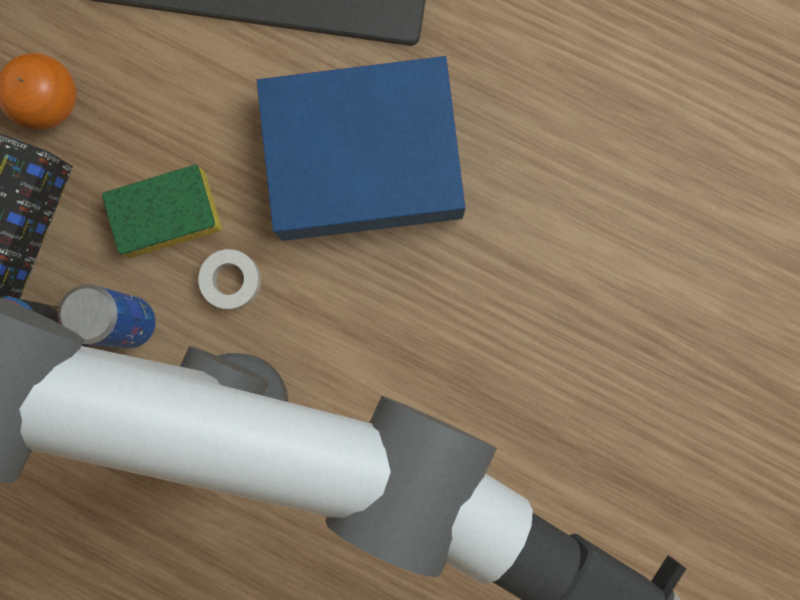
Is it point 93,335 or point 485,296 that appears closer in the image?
point 93,335

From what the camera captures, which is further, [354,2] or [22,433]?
[354,2]

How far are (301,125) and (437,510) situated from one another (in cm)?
49.4

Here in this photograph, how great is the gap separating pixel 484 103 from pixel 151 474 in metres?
0.599

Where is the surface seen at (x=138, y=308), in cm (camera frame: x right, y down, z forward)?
(-25.0, 0.8, 93.8)

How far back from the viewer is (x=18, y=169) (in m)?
0.940

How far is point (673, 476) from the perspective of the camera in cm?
97.2

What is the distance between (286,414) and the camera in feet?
1.820

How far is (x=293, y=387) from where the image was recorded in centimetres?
98.7

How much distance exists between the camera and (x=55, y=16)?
1.024 meters

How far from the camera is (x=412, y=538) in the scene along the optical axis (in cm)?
55.5

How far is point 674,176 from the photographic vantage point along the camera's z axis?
3.267 ft

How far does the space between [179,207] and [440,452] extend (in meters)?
0.509

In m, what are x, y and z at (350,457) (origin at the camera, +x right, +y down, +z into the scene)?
(-0.028, 0.089, 0.554)

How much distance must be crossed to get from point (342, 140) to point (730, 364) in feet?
1.459

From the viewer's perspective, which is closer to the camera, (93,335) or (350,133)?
(93,335)

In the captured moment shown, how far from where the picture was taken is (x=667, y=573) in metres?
0.628
